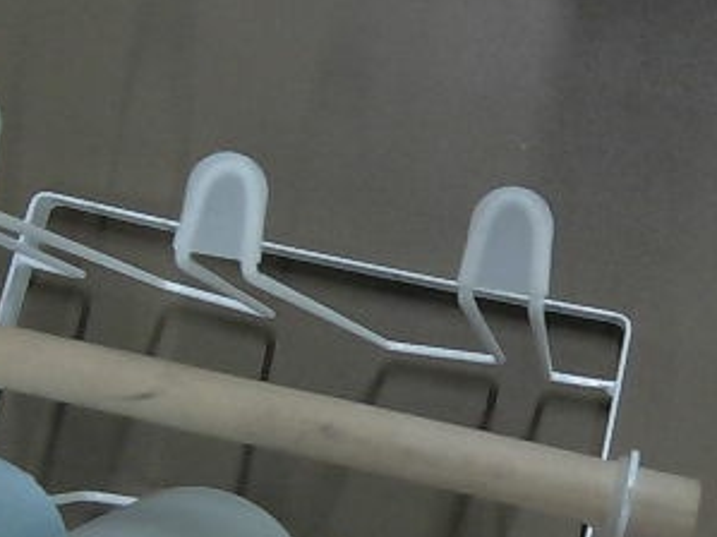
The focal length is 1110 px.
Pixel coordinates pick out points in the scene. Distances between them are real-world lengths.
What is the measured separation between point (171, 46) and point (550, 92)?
14.9cm

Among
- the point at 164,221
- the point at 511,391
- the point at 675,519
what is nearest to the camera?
the point at 675,519

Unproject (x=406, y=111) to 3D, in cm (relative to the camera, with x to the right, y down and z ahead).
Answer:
(1.9, -6.0, 43.1)

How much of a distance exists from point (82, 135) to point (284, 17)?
90 millimetres

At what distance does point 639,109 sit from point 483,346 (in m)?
0.108

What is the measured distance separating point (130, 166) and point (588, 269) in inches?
7.08

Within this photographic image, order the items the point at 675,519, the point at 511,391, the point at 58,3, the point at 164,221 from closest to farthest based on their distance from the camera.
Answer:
1. the point at 675,519
2. the point at 511,391
3. the point at 164,221
4. the point at 58,3

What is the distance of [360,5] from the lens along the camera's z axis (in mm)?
443

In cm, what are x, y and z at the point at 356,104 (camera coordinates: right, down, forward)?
(0.0, -6.3, 43.5)

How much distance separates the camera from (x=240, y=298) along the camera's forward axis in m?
0.417

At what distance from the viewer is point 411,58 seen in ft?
1.428

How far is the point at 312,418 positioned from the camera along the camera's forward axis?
234 millimetres

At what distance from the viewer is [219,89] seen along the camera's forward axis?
444mm

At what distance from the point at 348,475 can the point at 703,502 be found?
0.423ft

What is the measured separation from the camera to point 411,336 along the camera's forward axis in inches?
16.20

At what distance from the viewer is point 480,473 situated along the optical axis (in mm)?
227

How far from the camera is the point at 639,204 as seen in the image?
0.410 meters

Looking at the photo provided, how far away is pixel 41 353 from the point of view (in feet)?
0.814

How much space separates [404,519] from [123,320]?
5.12 inches

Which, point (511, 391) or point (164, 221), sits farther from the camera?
point (164, 221)

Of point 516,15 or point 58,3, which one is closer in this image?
point 516,15

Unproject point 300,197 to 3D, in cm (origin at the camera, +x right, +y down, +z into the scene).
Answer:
(-2.1, -2.7, 42.9)
